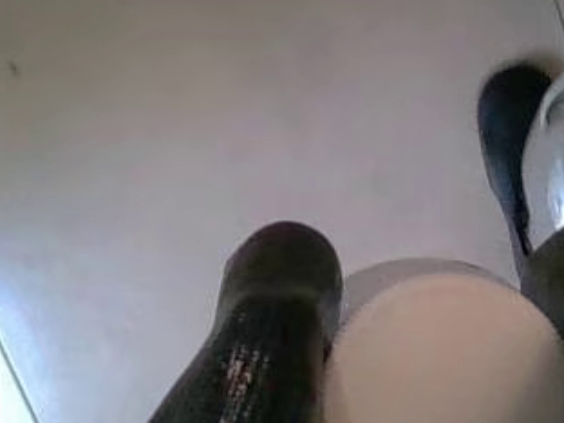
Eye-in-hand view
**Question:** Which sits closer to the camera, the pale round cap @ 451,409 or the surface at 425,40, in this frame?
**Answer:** The pale round cap @ 451,409 is closest.

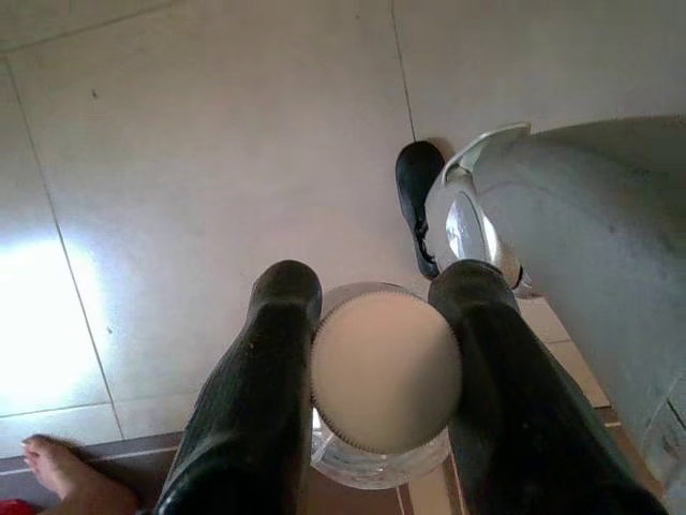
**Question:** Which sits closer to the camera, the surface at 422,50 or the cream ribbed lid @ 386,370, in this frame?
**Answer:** The cream ribbed lid @ 386,370 is closest.

